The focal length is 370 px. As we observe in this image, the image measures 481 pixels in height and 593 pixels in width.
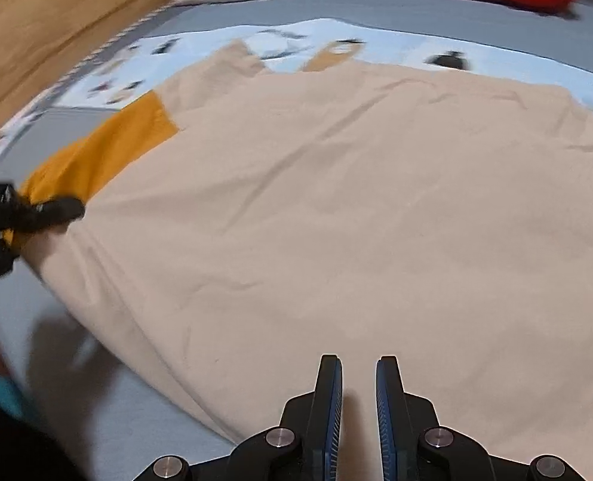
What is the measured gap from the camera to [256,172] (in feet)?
0.83

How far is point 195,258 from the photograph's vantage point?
223 millimetres

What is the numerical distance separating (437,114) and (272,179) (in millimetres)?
141

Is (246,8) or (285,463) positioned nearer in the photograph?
(285,463)

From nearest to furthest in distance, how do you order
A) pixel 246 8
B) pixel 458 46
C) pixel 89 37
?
pixel 458 46, pixel 246 8, pixel 89 37

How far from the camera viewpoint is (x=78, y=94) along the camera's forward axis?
2.355 ft

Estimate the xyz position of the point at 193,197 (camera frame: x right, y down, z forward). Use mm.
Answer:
(-74, -31, 255)

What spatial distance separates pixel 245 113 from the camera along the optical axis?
311mm

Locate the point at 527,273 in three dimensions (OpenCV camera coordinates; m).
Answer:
(0.126, 0.017, 0.174)

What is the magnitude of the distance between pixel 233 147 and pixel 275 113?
0.05 m

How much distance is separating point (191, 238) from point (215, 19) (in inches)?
31.09

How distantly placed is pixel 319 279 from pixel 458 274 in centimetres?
7.6

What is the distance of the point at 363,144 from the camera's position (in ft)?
0.84

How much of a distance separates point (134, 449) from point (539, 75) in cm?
61.4

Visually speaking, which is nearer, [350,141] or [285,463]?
[285,463]

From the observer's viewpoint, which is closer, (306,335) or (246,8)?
(306,335)

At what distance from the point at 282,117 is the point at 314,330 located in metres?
0.19

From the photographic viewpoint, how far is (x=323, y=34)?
56.1 cm

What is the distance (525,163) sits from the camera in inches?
8.71

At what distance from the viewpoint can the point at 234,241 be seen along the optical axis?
0.743 ft

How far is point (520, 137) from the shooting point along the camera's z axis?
240mm

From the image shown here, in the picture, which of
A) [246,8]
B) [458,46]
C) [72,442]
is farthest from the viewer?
[246,8]

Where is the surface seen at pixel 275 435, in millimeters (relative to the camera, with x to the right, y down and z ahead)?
(-6, 45, 78)
